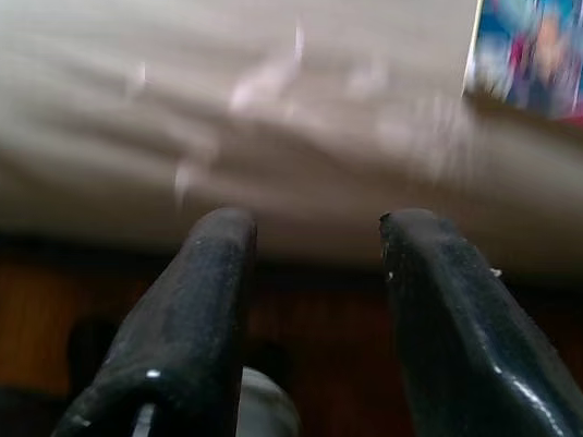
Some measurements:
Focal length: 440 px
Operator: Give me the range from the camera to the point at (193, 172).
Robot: 313 millimetres.
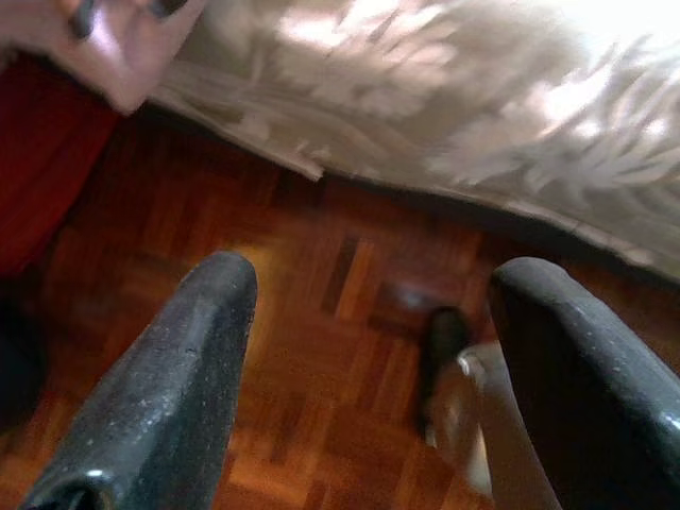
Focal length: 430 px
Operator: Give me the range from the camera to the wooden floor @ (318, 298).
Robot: 665 millimetres.
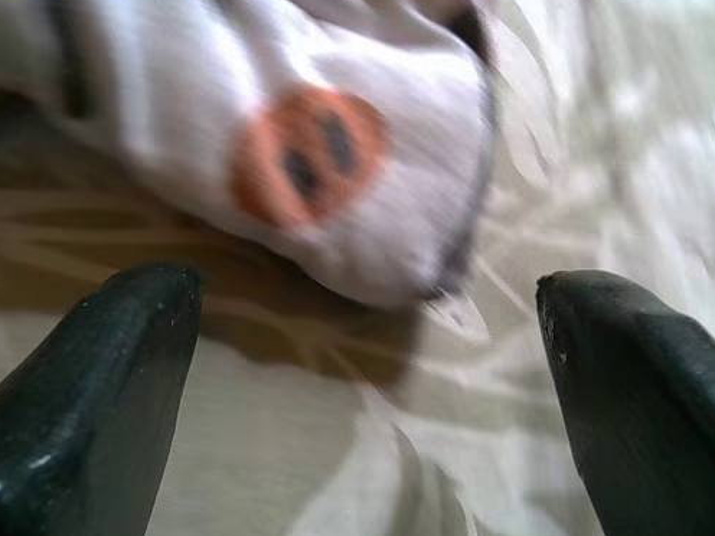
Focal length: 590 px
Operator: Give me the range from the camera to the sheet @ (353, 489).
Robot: 114 millimetres.
